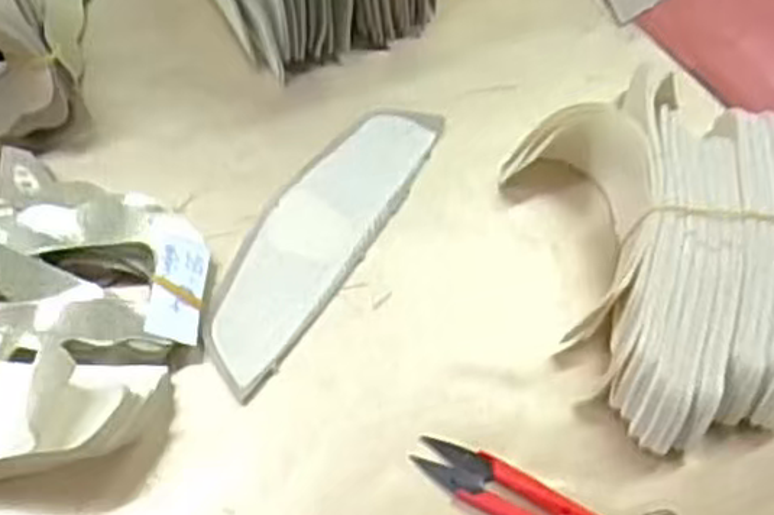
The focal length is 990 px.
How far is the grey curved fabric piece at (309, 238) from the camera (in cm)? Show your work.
Edge pixels: (436, 115), (229, 391)
True size ≈ 16.6 cm
Apparent size = √((436 − 229)² + (391 − 115)²) = 345 px
Distance from the camera = focal length × true size / apparent size = 990 × 16.6 / 345 = 47.6 cm
